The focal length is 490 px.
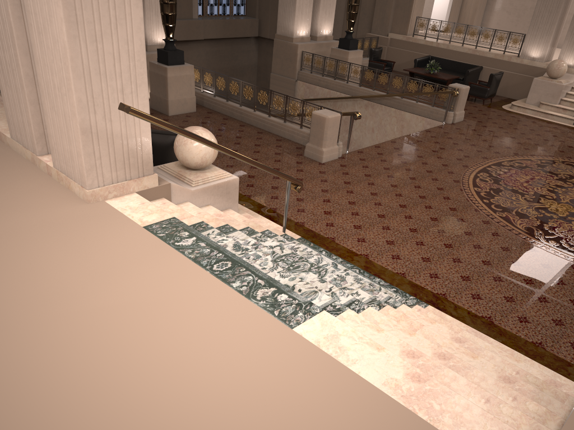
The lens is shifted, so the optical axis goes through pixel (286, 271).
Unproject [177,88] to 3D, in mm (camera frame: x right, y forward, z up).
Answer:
(-2269, 10279, 3811)

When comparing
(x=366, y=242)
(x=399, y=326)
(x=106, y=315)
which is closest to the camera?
(x=106, y=315)

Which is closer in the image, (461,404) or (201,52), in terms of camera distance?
(461,404)

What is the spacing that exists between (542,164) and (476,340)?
6.87 meters

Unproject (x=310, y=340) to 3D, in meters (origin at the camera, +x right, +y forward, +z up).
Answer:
(0.15, 3.19, -0.44)

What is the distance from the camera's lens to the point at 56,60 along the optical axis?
13.3 ft

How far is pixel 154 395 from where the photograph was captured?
2.69 metres

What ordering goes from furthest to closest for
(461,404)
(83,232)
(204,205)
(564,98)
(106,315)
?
(564,98)
(204,205)
(83,232)
(106,315)
(461,404)

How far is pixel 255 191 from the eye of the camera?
7.48 meters

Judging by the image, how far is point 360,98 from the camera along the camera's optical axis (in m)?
13.2

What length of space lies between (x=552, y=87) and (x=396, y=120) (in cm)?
442

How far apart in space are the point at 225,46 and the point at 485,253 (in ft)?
59.1

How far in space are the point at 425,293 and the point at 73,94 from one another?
3989 millimetres

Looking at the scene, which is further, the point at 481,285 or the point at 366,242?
the point at 366,242

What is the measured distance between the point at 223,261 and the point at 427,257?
10.7 feet

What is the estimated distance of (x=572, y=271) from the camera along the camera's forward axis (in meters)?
6.23

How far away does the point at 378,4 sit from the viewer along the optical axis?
17.0 metres

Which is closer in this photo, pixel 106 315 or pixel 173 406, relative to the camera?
pixel 173 406

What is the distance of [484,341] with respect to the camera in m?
4.41

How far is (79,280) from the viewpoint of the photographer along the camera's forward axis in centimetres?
353

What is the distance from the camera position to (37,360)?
2.84 meters

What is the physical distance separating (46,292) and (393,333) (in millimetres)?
2503

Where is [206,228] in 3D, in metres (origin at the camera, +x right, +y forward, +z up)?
(-0.76, 4.64, 0.41)
